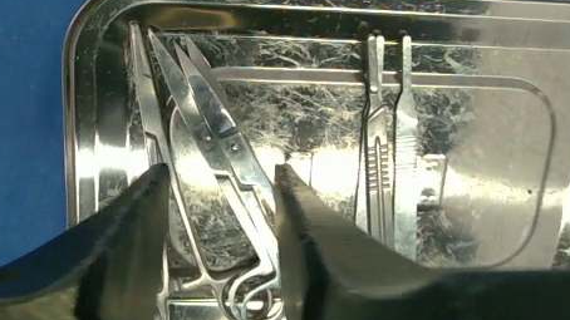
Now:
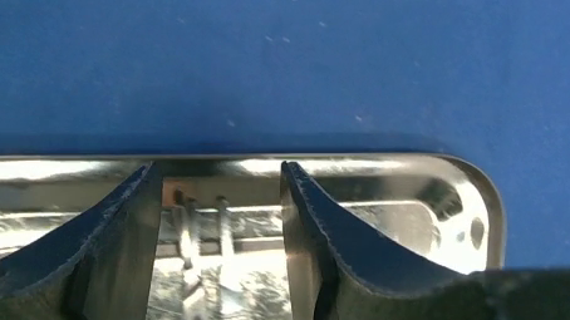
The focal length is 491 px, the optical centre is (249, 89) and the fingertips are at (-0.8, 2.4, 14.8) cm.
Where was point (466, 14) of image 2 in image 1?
out of view
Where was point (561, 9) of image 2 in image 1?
out of view
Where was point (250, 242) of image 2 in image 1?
[425, 76]
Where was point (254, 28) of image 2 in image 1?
out of view
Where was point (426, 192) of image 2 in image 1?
out of view
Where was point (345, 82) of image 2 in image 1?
out of view
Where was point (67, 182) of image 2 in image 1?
[273, 9]
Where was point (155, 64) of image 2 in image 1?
out of view
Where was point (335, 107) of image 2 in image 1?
out of view
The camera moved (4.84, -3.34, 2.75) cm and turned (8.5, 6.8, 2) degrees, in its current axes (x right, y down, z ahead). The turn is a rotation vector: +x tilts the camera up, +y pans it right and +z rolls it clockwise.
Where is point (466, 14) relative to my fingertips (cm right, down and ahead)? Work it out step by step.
Match in image 1: out of view, so can't triangulate
Depth ≈ 19.2 cm
Right of the camera = (x − centre x) × depth / focal length = (466 − 249) × 19.2 / 491 = 8.5 cm
Down from the camera = (y − centre y) × depth / focal length = (14 − 89) × 19.2 / 491 = -2.9 cm
Offset = (right, down, depth) − fingertips = (8.5, -2.9, 19.2) − (-0.8, 2.4, 14.8) = (9.3, -5.3, 4.4) cm
Between the fingers? no
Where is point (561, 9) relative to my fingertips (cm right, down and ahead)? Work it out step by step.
Match in image 1: out of view, so can't triangulate
Depth ≈ 20.1 cm
Right of the camera ≈ 13.0 cm
Down from the camera ≈ -3.3 cm
Offset = (right, down, depth) − fingertips = (13.0, -3.3, 20.1) − (-0.8, 2.4, 14.8) = (13.8, -5.7, 5.3) cm
Between the fingers? no
